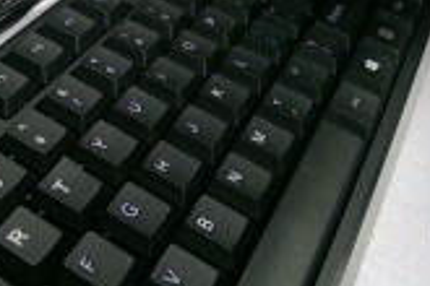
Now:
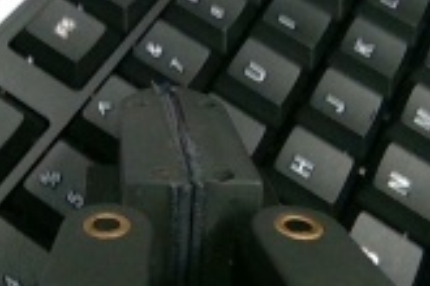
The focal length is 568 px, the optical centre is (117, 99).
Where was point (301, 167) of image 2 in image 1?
[161, 166]
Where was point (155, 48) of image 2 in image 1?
[62, 91]
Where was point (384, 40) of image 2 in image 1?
[233, 87]
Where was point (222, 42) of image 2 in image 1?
[113, 89]
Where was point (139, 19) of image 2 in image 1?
[55, 76]
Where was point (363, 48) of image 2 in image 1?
[217, 92]
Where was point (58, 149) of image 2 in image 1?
out of view
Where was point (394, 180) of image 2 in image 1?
[232, 175]
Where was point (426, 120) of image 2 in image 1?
[259, 138]
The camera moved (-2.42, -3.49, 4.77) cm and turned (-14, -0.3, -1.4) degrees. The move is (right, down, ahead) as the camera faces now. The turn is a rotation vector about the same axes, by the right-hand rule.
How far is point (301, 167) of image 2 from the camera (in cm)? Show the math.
Match in image 1: (161, 166)
Lens distortion: small
With the camera's turn undone = (161, 166) rotated by (14, 0.3, 1.4) degrees = (164, 28)
Parallax in y = 28 - 167 = -139 px
Pixels from centre = 28 - 99 = -71 px
Depth = (focal length * move down - pixels from centre * move ahead) / parallax = (568 * (-3.49) - (-71) * 4.77) / (-139) = (-1982.32 - (-338.67)) / (-139) = -1643.65 / (-139) = 11.8 cm
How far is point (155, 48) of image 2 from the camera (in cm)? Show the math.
Match in image 1: (62, 91)
Lens distortion: small
With the camera's turn undone = (62, 91) rotated by (14, 0.3, 1.4) degrees = (65, -52)
Parallax in y = -52 - 48 = -100 px
Pixels from centre = -52 - 99 = -151 px
Depth = (focal length * move down - pixels from centre * move ahead) / parallax = (568 * (-3.49) - (-151) * 4.77) / (-100) = (-1982.32 - (-720.27)) / (-100) = -1262.05 / (-100) = 12.6 cm
